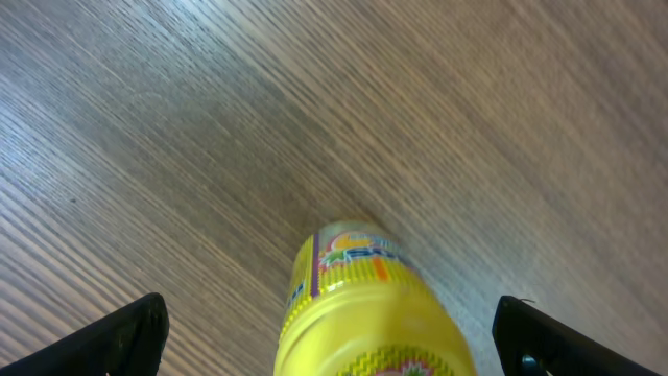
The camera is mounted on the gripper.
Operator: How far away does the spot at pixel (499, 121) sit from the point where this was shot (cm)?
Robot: The spot at pixel (499, 121) sits about 16.8 centimeters away.
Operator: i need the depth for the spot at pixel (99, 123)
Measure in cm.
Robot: The camera is 16.1 centimeters from the spot at pixel (99, 123).
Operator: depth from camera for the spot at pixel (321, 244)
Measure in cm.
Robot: Maybe 14.3 centimeters.
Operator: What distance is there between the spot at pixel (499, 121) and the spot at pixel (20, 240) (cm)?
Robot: I get 24.8 centimeters.
